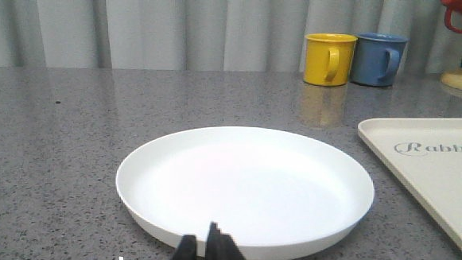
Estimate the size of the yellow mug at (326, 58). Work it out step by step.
Actual size ≈ 6.5 cm
Edges: (306, 58), (350, 60)
Size in pixels = √((350 − 306)² + (60 − 58)²) = 44 px
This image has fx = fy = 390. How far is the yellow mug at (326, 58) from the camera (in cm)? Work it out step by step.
Depth = focal length × actual size ÷ size in pixels = 390 × 6.5 ÷ 44 = 57.6 cm
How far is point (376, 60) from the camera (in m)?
0.577
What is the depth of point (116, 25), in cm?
66.1
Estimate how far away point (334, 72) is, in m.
0.574
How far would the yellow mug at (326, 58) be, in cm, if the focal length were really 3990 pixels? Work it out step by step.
Depth = focal length × actual size ÷ size in pixels = 3990 × 6.5 ÷ 44 = 589.4 cm
